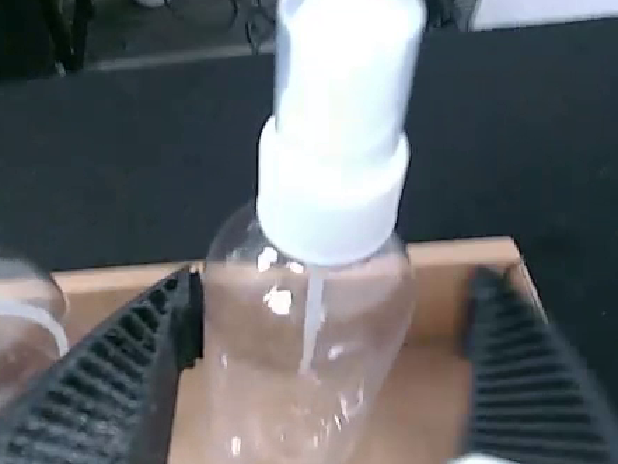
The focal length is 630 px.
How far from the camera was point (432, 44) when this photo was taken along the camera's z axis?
290 millimetres

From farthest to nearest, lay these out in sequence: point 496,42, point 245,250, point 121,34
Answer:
point 121,34 → point 496,42 → point 245,250

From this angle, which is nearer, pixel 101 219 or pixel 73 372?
pixel 73 372

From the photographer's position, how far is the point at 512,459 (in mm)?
86

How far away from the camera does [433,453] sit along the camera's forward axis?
0.631 feet

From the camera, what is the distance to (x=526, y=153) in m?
0.258

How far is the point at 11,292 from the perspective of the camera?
0.397ft

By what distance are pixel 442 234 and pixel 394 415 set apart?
0.235ft

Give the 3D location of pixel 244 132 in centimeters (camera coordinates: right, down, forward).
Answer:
(-2.7, -4.2, 26.6)

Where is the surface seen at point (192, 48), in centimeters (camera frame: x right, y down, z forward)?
(-23.9, -37.8, 128.2)

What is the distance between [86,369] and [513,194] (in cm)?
18.9

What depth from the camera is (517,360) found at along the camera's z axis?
103mm

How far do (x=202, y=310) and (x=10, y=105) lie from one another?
0.628 ft

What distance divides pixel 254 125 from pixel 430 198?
0.080 meters

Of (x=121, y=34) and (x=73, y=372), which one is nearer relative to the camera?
(x=73, y=372)

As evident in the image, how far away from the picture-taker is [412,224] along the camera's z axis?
24.0cm

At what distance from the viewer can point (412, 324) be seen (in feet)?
0.659
